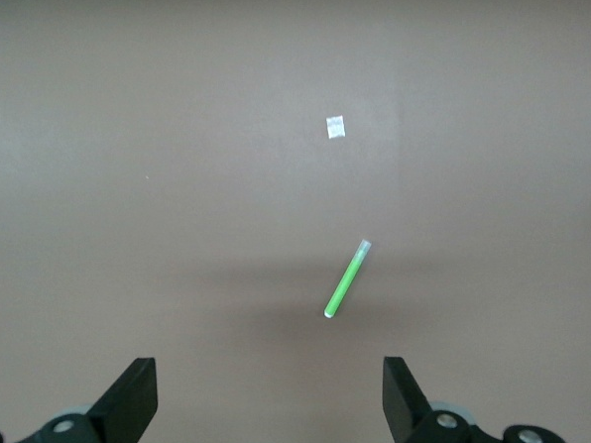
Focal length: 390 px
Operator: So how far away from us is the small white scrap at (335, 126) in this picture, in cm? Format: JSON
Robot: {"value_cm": 56.8}
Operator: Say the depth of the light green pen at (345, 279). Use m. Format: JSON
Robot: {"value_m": 0.579}
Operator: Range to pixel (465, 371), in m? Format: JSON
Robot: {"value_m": 0.590}
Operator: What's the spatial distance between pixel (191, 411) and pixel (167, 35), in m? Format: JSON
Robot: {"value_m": 0.603}
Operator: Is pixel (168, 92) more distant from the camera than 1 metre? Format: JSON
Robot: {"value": false}
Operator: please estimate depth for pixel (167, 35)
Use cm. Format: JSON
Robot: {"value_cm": 57.5}
